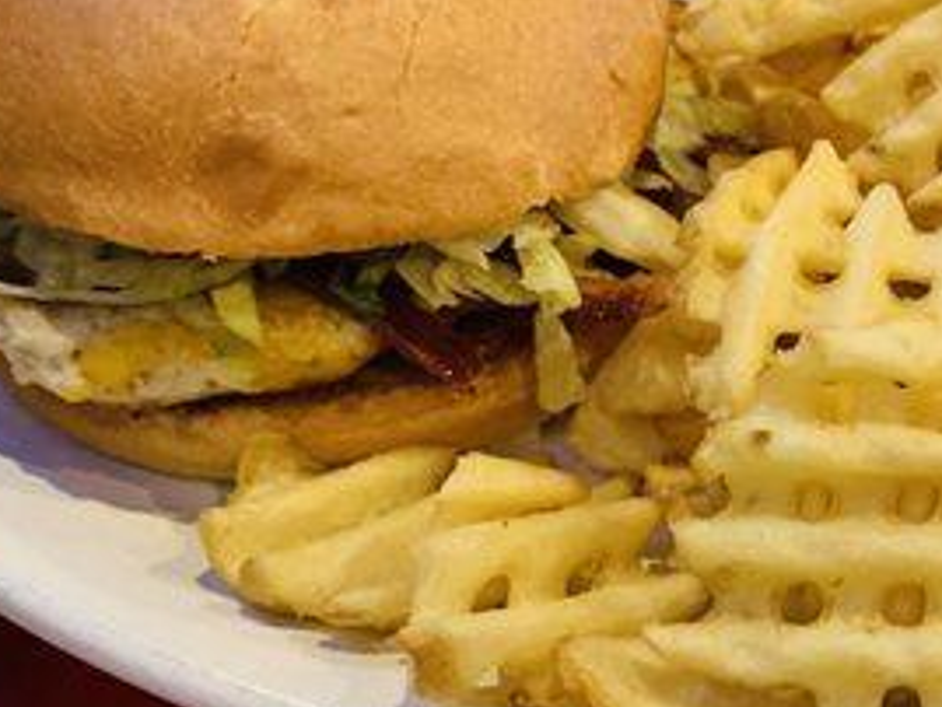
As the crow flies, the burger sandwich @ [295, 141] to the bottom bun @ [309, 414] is 1.7 in.
